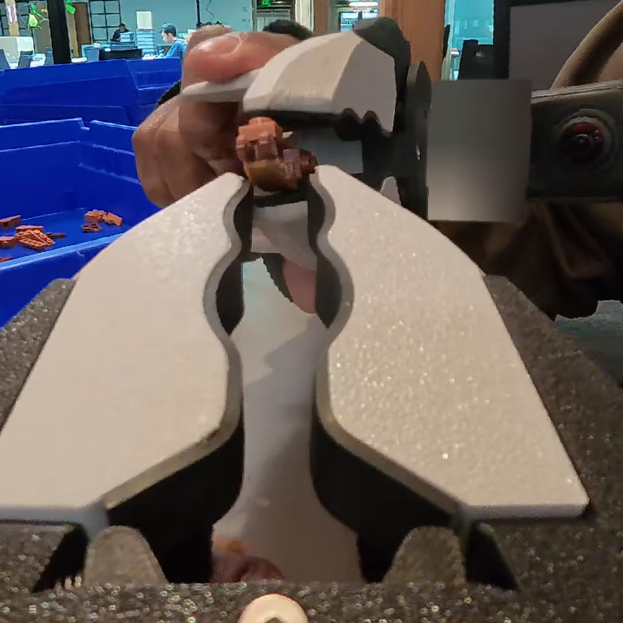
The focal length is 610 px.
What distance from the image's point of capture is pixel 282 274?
204 mm

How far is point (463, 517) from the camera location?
2.65 inches

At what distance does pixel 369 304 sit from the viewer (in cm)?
9.1

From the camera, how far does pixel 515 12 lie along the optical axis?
91.9 centimetres

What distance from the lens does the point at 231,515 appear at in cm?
25.6

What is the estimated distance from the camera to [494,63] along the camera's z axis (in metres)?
0.971

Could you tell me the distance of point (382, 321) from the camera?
88 millimetres

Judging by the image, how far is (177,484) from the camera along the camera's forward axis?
0.233 ft

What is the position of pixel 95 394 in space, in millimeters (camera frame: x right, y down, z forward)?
(-27, 10, 77)

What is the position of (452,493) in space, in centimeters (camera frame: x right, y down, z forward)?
(1.5, 1.8, 6.9)

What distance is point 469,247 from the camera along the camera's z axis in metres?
0.400

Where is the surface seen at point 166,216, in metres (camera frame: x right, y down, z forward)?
(-0.026, -0.018, 0.107)
